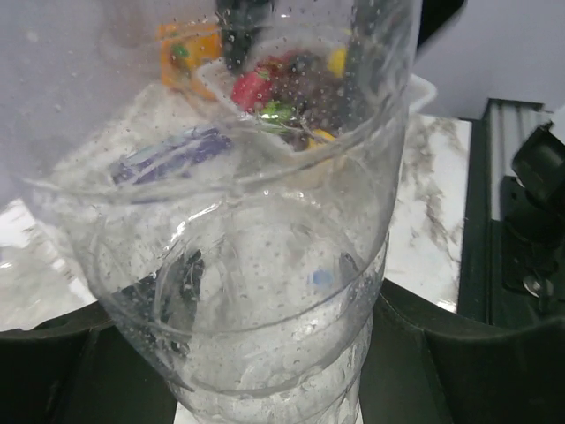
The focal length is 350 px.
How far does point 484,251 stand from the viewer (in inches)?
17.69

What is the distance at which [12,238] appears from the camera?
52.9cm

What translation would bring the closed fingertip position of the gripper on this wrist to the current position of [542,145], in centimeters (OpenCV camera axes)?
(27.5, -9.3, 20.7)

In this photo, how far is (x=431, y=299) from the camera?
0.405 meters

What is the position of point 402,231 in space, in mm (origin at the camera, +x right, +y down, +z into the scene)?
(160, 21, 473)

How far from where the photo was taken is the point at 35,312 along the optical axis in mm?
439

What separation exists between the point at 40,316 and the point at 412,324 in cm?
50.5

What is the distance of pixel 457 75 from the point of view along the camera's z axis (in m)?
0.634

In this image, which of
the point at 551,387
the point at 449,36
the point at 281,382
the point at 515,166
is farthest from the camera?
the point at 449,36

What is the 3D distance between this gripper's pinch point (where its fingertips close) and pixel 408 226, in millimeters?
373

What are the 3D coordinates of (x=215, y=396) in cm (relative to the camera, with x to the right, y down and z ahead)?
(-1.3, 3.4, 6.4)

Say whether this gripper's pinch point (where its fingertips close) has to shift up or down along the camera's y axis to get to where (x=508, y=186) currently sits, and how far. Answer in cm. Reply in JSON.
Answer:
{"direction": "up", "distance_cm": 6.2}

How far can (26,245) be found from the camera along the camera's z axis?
51.7 cm

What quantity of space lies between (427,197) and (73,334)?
0.515m

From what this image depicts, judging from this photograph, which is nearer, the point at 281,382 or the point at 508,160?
the point at 281,382

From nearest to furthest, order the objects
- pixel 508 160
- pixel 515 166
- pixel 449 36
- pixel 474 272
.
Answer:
pixel 515 166, pixel 474 272, pixel 508 160, pixel 449 36

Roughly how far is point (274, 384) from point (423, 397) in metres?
0.028

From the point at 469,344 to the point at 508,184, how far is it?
0.556m

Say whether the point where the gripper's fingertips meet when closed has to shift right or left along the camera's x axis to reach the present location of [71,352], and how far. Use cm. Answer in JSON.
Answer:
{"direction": "left", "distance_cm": 3.2}

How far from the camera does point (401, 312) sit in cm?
8.2

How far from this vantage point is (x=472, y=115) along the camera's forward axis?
67.7 centimetres

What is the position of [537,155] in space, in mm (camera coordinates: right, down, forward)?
(268, -64, 363)

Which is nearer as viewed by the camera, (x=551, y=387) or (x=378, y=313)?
(x=551, y=387)

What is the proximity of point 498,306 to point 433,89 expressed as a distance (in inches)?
12.20

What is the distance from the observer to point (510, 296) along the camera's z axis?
400 mm

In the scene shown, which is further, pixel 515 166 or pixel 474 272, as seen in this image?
pixel 474 272

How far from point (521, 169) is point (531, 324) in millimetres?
172
